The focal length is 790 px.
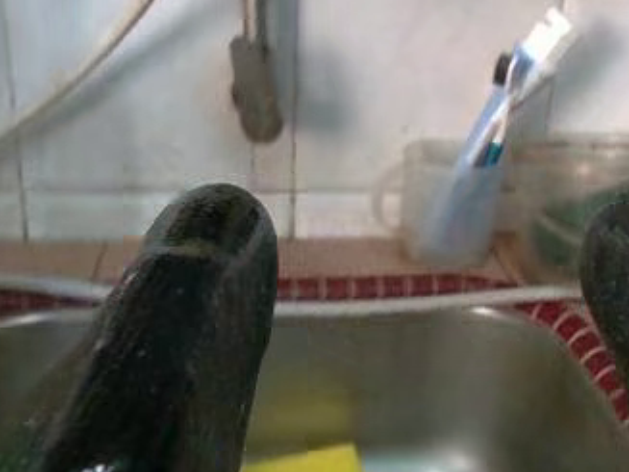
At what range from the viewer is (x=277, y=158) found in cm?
55.1

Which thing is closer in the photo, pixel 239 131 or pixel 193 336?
pixel 193 336

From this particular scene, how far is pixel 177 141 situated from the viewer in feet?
1.763

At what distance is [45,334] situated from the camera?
0.489 m

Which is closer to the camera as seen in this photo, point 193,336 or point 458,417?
point 193,336

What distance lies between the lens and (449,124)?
552 mm

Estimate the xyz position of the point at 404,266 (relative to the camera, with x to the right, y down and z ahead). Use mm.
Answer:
(63, 21, 539)

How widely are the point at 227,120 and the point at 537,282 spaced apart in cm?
23.7

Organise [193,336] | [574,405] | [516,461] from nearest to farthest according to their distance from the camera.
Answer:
[193,336] → [574,405] → [516,461]

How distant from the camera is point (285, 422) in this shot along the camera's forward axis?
0.538 metres

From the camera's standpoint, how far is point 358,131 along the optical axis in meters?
0.549

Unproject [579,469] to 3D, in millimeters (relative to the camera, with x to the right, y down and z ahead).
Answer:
(153, 134, 445)

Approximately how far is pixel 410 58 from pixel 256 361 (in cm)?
45.8

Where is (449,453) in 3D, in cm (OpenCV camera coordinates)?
(9.4, 15.1, 54.4)

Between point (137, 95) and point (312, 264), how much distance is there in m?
0.165

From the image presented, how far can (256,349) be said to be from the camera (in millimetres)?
100

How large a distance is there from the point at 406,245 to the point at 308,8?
177mm

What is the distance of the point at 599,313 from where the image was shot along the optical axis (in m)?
0.103

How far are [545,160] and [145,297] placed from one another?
44.2 cm

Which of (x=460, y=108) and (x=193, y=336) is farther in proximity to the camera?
(x=460, y=108)

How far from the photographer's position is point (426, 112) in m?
0.548

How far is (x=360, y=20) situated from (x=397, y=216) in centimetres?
14.1

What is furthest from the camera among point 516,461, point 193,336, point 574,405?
point 516,461
